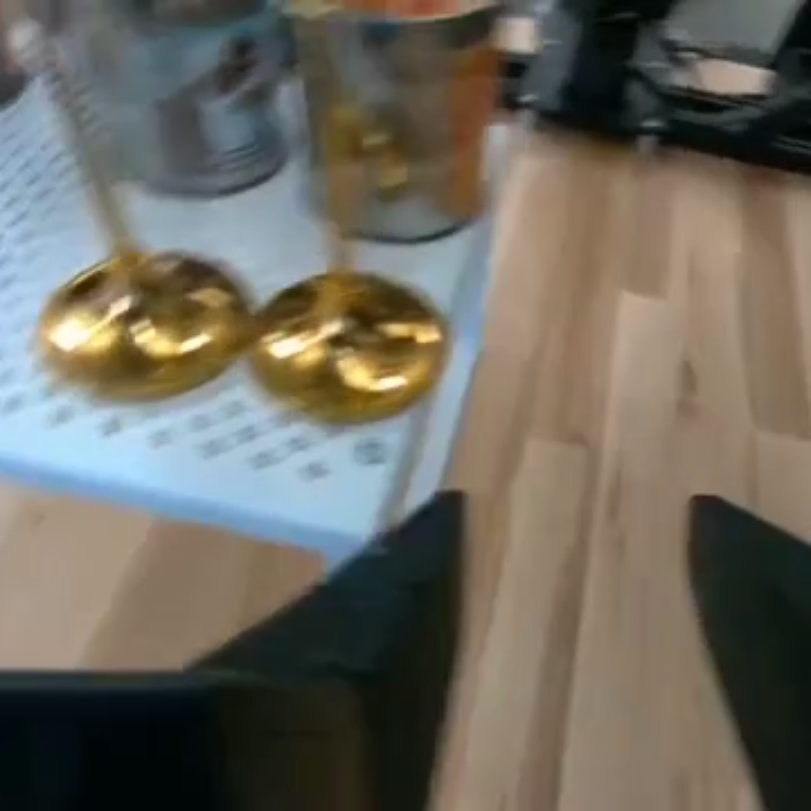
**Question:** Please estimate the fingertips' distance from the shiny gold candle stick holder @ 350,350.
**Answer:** 152 millimetres.

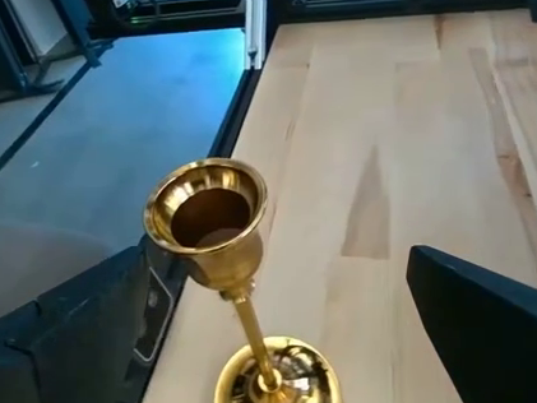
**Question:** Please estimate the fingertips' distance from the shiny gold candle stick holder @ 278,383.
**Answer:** 127 millimetres.

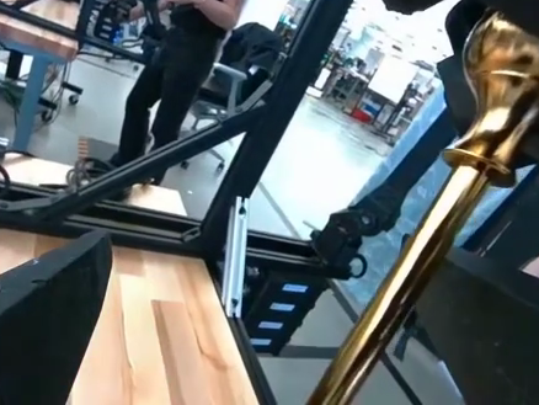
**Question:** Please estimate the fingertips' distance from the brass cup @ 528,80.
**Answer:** 71 millimetres.

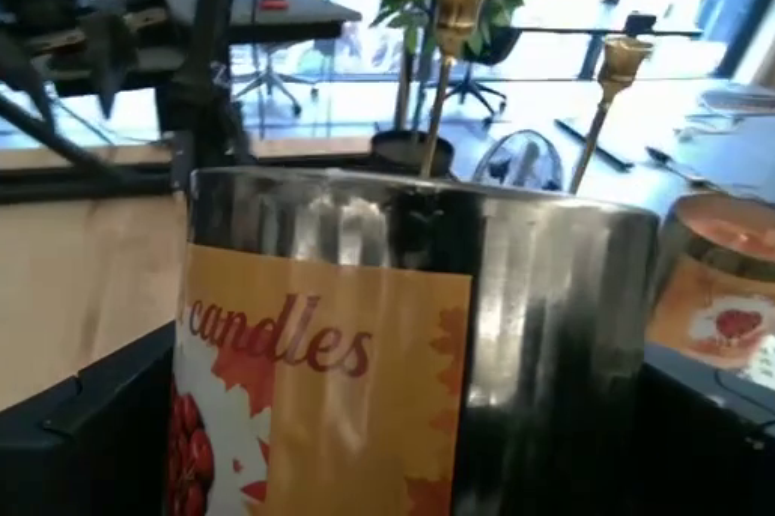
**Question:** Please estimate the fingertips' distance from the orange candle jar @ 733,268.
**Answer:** 246 millimetres.

